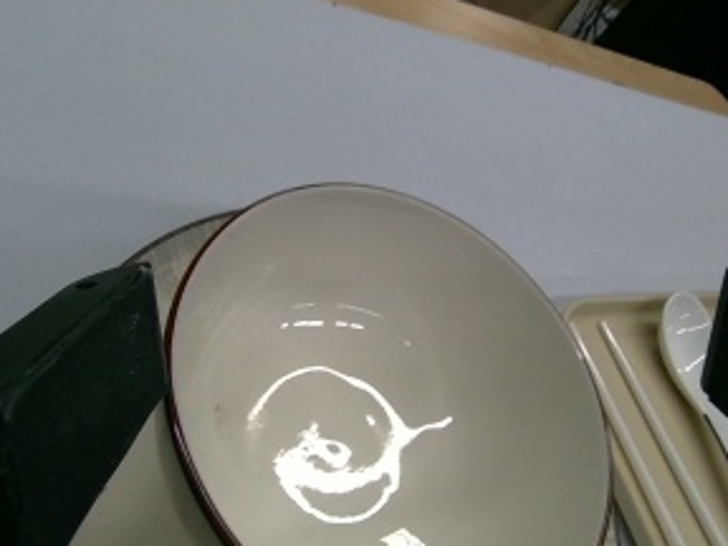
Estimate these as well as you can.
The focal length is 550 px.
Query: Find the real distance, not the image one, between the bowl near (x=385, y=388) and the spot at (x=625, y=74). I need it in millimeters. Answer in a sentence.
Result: Going straight from the bowl near (x=385, y=388) to the spot at (x=625, y=74) covers 535 mm.
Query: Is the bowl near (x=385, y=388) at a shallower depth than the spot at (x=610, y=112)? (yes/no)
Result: yes
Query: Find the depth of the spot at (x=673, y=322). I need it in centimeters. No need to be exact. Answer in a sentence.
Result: The distance between the lens and the spot at (x=673, y=322) is 29 cm.
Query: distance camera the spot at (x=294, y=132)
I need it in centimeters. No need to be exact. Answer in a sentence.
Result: The camera is separated from the spot at (x=294, y=132) by 27 cm.
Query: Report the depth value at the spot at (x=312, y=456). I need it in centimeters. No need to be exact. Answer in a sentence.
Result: Looking through the camera, the spot at (x=312, y=456) is about 18 cm away.
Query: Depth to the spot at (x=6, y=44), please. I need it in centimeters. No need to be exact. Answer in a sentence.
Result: In this image, the depth of the spot at (x=6, y=44) is roughly 22 cm.
